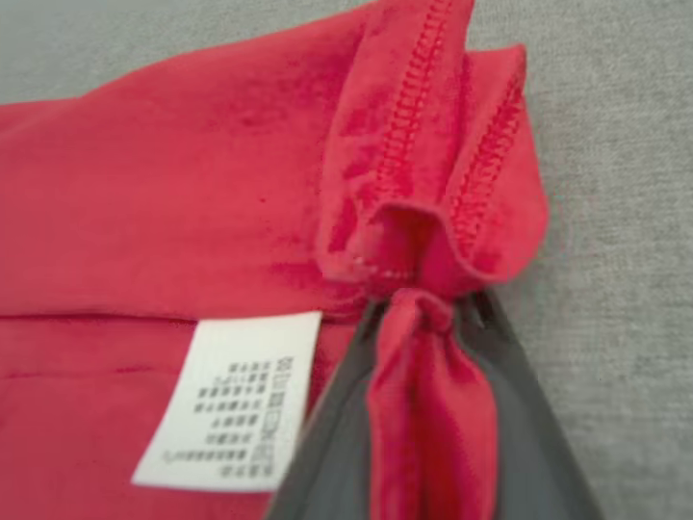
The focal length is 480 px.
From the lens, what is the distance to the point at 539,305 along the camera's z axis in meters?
0.09

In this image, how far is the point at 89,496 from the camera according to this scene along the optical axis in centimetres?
9.5

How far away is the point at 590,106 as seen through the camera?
0.11 metres

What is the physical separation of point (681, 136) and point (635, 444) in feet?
0.23

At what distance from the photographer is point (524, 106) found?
3.88 inches

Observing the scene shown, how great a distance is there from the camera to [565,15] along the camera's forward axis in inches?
5.21

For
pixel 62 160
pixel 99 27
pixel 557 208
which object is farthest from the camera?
pixel 99 27

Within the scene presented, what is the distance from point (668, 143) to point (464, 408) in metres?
0.08

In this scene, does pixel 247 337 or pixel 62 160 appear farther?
pixel 62 160

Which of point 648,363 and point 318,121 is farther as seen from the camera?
point 318,121

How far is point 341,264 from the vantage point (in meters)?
0.09

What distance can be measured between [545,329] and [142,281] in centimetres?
9.0

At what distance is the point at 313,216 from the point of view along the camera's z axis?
0.364 ft

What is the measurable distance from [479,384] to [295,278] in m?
0.05

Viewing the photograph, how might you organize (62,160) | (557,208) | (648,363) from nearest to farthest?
(648,363) → (557,208) → (62,160)

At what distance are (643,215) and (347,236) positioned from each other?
0.06 m

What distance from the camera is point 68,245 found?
13.0 cm

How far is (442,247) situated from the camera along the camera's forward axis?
8.4cm

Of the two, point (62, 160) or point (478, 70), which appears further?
point (62, 160)

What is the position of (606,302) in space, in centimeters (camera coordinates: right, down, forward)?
(5.0, 0.8, 8.7)

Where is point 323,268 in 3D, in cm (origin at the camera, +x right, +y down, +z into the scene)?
(-0.4, 0.2, 9.4)

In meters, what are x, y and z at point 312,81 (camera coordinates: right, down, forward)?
(-0.009, -0.045, 0.121)

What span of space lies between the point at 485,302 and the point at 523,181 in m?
0.03
